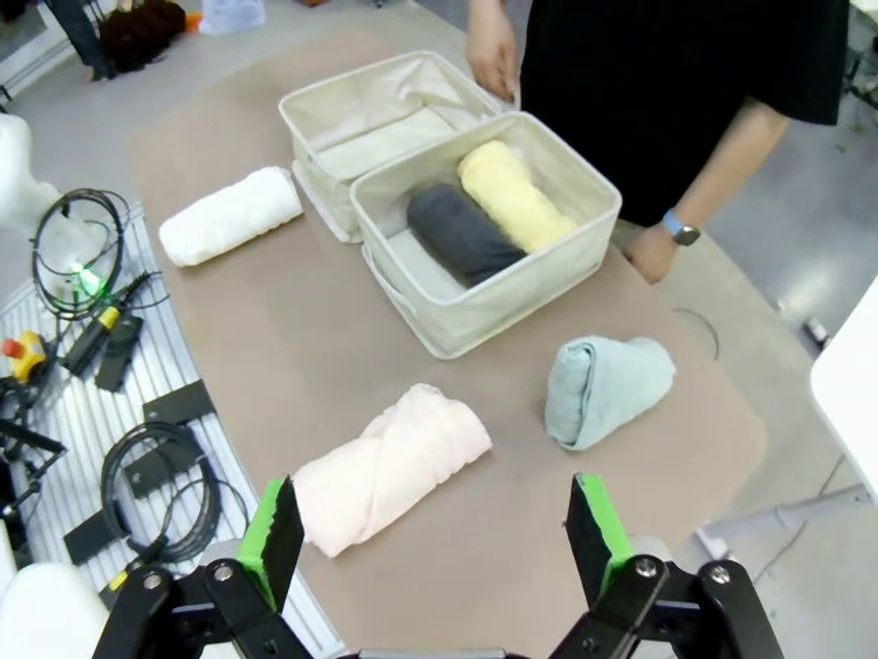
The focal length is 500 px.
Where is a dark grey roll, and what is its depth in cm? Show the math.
Pixel: (446, 220)
Opposite edges: (438, 258), (483, 212)
Size in pixels = √((483 − 438)² + (258 − 212)²) = 64 px
Actual size ≈ 8.6 cm
Distance from the camera = focal length × actual size ÷ size in pixels = 500 × 8.6 ÷ 64 = 67.2 cm
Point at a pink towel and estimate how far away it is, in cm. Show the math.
Pixel: (354, 490)
Opposite edges: (361, 436), (412, 506)
Size in pixels = √((412 − 361)² + (506 − 436)²) = 87 px
Actual size ≈ 9.3 cm
Distance from the camera = focal length × actual size ÷ size in pixels = 500 × 9.3 ÷ 87 = 53.4 cm
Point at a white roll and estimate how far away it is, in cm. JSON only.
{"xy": [261, 202], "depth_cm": 66.6}
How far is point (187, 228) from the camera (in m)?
0.639
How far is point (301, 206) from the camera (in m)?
0.743
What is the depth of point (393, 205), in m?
0.664
